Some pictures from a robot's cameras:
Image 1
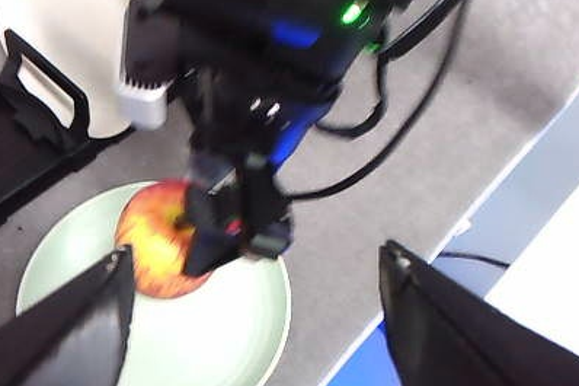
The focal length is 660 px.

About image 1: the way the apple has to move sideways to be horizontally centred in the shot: right.
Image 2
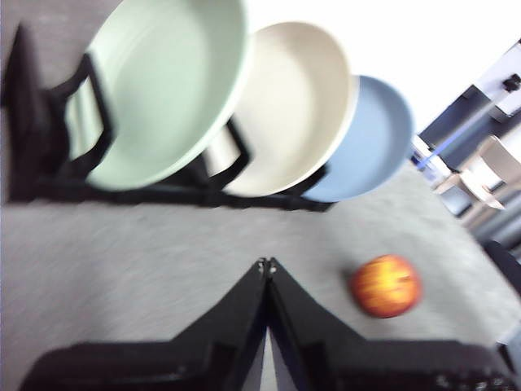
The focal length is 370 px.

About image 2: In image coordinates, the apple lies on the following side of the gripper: right.
